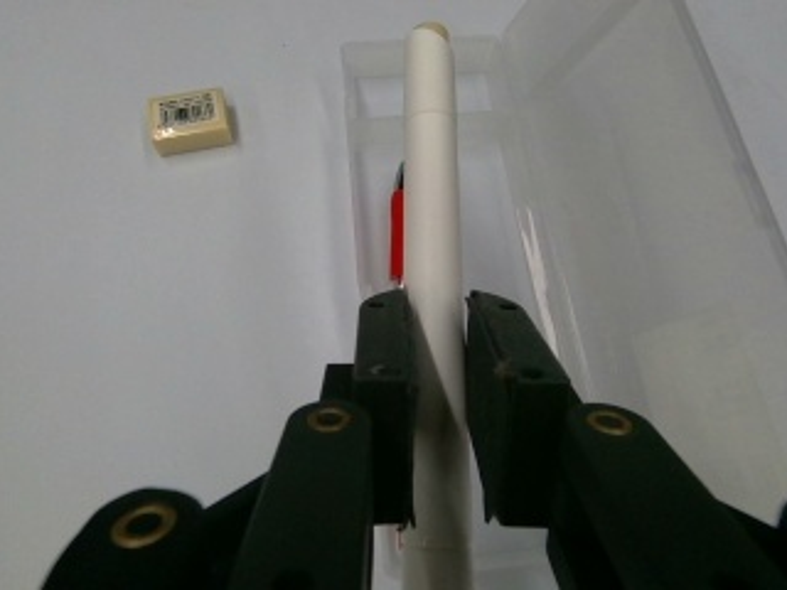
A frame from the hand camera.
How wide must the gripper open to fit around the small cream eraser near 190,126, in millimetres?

approximately 23 mm

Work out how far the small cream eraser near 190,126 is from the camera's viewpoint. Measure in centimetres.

approximately 22.5 cm

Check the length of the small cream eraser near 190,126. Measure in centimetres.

approximately 3.3 cm

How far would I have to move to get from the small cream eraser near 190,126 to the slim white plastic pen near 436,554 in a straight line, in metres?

approximately 0.202 m

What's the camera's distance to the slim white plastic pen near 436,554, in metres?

approximately 0.082 m

